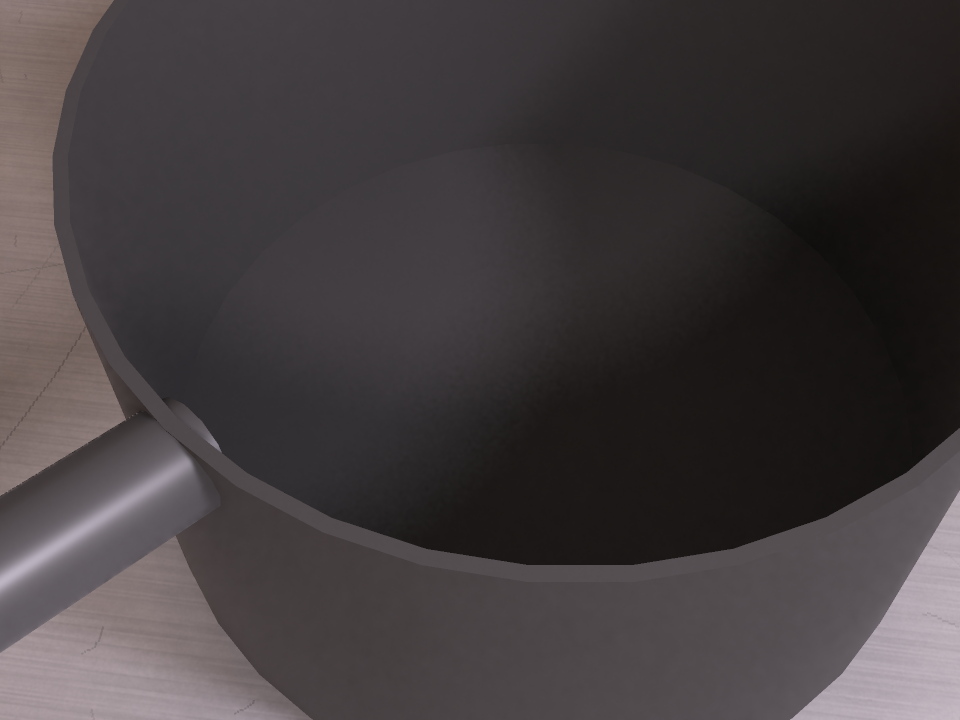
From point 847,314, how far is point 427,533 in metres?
0.13

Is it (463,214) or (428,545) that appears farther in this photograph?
(463,214)

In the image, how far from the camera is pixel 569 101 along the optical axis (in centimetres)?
43.2

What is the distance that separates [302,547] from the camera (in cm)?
26.3

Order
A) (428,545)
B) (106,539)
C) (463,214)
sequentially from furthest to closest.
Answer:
(463,214) → (428,545) → (106,539)

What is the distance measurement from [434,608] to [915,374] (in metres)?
0.18

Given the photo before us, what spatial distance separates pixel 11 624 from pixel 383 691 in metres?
0.09

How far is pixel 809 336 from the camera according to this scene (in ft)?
1.34

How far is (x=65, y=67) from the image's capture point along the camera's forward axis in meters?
0.47

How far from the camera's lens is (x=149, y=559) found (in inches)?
14.82

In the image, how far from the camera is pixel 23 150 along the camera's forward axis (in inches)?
17.75

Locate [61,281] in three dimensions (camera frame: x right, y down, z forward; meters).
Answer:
(-0.116, -0.022, 0.424)

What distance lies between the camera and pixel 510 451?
1.275 feet

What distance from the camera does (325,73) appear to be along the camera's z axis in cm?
39.8

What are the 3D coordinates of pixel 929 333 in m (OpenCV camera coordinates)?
(0.111, -0.007, 0.377)

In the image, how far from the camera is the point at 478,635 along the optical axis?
10.62 inches

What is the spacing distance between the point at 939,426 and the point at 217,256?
0.616 ft

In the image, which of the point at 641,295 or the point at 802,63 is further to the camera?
the point at 641,295

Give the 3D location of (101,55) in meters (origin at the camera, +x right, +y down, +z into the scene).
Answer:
(-0.078, -0.063, 0.315)

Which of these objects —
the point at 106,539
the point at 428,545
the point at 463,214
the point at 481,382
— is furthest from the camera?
the point at 463,214

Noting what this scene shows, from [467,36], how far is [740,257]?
96 mm

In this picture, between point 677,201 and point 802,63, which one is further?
point 677,201

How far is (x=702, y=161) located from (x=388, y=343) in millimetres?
105
